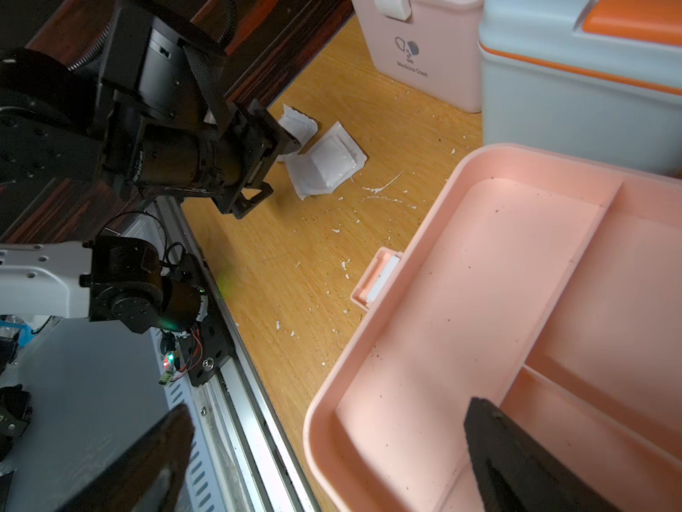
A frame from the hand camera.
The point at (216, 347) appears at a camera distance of 0.371 metres.
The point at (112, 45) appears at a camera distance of 0.180 metres.
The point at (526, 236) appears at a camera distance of 0.186 metres.
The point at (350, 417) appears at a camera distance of 0.189 metres.
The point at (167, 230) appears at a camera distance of 0.525 metres.
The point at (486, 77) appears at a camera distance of 0.243 metres.
